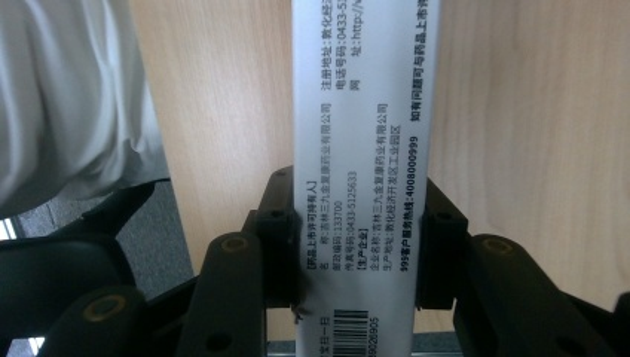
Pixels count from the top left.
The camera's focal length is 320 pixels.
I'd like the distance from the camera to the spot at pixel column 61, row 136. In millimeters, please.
Approximately 257 millimeters.
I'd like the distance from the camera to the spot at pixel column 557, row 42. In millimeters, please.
Approximately 215 millimeters.
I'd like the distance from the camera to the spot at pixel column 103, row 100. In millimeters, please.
Approximately 261 millimeters.
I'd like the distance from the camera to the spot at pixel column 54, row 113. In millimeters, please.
Approximately 243 millimeters.
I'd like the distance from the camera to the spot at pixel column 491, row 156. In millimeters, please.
Approximately 240 millimeters.
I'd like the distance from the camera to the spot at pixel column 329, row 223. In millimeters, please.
Approximately 78 millimeters.
